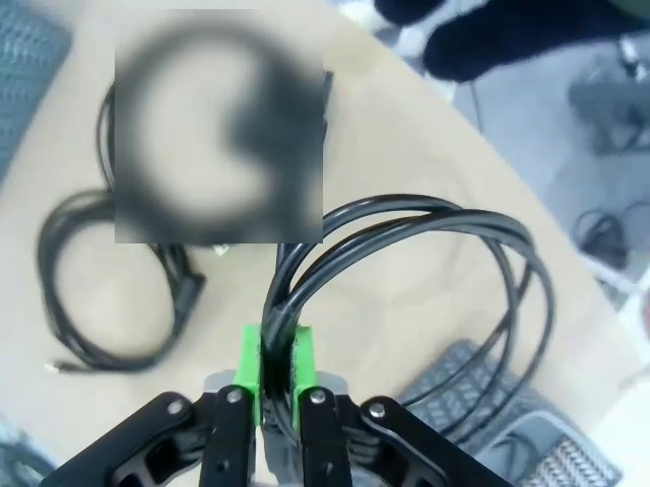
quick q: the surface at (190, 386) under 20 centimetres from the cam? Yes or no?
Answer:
no
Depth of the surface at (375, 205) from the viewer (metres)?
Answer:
0.137
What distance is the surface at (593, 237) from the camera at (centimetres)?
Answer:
125.3
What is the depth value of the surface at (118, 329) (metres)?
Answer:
0.296
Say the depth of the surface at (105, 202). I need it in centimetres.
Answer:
25.3
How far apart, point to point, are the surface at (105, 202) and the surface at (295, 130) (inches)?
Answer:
6.2
